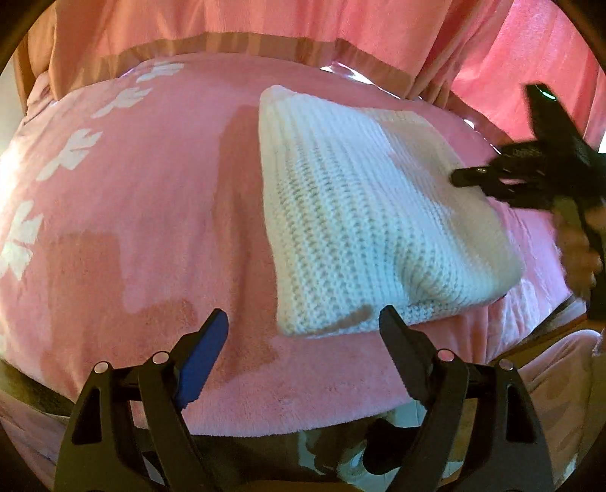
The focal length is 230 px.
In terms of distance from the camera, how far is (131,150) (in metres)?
0.205

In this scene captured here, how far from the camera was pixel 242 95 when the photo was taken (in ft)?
1.003

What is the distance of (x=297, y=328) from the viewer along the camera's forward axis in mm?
116

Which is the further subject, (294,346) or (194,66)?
(194,66)

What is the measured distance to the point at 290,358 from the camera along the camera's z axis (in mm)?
146

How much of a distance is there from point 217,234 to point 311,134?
4.23 inches

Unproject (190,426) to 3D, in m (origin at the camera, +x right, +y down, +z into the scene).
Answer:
(-0.072, 0.117, 0.105)

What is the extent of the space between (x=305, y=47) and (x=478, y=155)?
49.7 centimetres

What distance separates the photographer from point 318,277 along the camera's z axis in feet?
0.396

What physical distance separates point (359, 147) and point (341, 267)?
10.0 cm

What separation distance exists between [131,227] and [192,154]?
4.11 inches

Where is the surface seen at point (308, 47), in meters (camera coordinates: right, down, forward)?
(0.017, -0.457, 0.390)

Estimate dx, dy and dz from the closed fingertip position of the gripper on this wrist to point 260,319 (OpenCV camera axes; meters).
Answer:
(-0.028, 0.016, 0.024)

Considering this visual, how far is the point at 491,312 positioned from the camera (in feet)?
0.624

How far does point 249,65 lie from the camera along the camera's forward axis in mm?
380

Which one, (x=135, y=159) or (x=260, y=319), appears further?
(x=135, y=159)

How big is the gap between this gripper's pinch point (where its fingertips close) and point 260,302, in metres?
0.042

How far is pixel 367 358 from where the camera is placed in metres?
0.155

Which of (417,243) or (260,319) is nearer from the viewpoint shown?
(417,243)

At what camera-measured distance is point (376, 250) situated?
0.402 ft

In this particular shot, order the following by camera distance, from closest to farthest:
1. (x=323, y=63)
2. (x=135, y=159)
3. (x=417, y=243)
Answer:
1. (x=417, y=243)
2. (x=135, y=159)
3. (x=323, y=63)

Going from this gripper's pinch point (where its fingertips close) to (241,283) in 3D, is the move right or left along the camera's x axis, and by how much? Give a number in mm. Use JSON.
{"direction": "left", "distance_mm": 43}

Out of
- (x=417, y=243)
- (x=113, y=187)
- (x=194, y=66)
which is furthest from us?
(x=194, y=66)

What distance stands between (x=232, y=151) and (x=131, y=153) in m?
0.126

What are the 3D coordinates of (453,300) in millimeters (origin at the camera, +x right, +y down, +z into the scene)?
(102, 36, 130)

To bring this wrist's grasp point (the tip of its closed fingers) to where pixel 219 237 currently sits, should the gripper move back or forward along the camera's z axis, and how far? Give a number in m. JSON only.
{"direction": "forward", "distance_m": 0.048}

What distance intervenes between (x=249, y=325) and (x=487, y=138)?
868 mm
